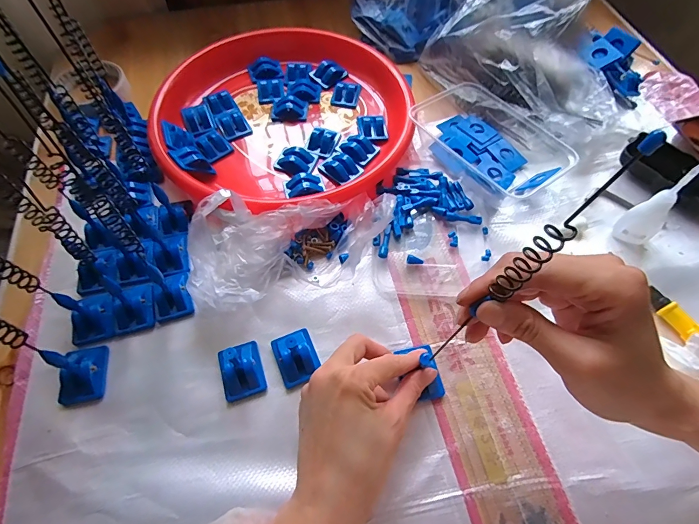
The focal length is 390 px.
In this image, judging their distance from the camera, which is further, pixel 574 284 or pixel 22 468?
pixel 22 468

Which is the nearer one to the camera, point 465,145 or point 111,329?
point 111,329

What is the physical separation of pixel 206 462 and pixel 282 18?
61.1 centimetres

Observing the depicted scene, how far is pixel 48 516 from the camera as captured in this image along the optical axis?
275mm

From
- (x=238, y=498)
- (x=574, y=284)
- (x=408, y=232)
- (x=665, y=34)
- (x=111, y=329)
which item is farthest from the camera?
(x=665, y=34)

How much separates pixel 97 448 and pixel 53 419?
0.05 m

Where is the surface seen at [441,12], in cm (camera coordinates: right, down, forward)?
(12.4, -33.6, 52.1)

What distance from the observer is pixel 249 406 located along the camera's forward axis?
318 mm

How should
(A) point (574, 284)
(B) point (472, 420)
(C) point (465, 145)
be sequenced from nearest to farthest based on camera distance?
(A) point (574, 284), (B) point (472, 420), (C) point (465, 145)

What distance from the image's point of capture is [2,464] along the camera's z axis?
293 millimetres

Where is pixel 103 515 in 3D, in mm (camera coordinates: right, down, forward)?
(-173, 179, 273)

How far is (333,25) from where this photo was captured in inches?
23.40

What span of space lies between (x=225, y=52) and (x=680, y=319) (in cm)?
58.0

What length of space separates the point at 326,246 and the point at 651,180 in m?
0.36

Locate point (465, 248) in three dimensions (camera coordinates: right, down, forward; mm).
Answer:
(117, -13, 393)

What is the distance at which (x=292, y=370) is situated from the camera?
1.060ft

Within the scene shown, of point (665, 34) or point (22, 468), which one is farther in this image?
point (665, 34)

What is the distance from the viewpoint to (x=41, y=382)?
0.32 m

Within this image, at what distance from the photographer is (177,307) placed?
13.83 inches

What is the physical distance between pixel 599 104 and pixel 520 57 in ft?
0.36

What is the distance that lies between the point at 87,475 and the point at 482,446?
299 mm

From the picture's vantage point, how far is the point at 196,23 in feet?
1.93

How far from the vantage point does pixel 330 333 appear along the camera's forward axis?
35.1 cm
